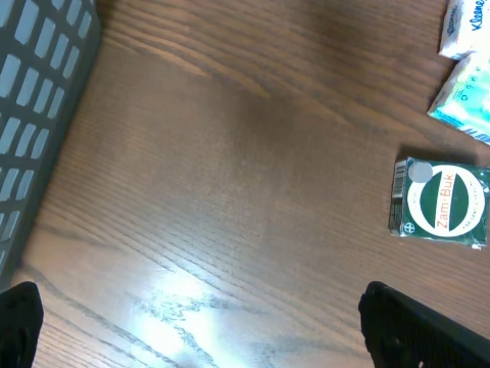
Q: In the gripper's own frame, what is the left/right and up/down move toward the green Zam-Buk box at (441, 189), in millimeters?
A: right 191mm, down 44mm
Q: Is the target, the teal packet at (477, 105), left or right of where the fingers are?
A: right
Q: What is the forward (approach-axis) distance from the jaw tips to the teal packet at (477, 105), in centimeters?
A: 18.4cm
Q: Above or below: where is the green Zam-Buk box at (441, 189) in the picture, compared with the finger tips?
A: above
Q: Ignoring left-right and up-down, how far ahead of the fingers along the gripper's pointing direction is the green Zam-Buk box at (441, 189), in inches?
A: 6.2in
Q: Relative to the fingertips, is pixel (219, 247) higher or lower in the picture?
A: higher
